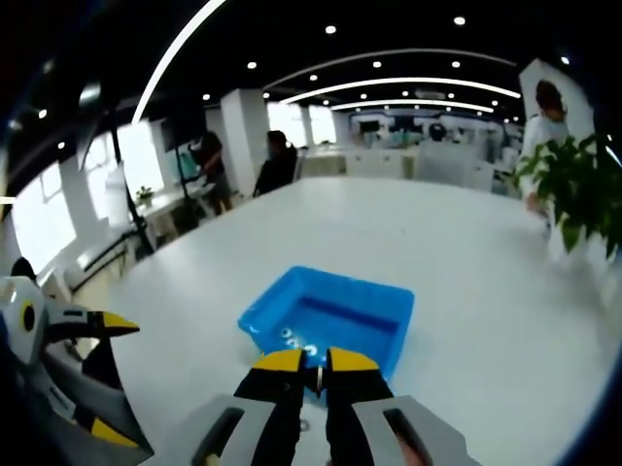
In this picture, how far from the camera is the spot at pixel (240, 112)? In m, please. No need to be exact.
Around 2.95 m.
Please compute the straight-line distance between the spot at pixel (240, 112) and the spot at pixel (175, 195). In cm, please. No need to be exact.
Around 206 cm.
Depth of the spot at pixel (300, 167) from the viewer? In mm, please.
Around 1782 mm.
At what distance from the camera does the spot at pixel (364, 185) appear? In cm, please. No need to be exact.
Around 86 cm.
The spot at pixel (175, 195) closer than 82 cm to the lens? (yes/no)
No.
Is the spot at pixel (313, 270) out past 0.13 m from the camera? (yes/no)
Yes.
